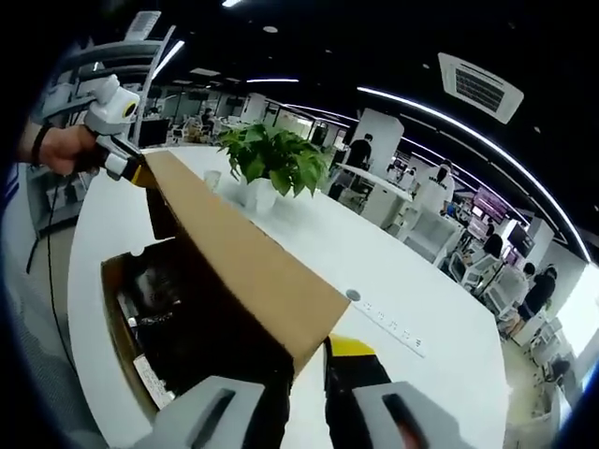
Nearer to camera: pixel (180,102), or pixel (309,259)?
Pixel (309,259)
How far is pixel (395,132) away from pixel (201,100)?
5.93 meters
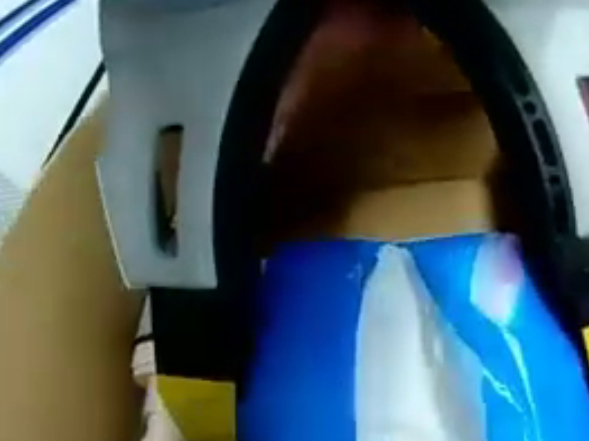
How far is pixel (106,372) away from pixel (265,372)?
0.06 meters
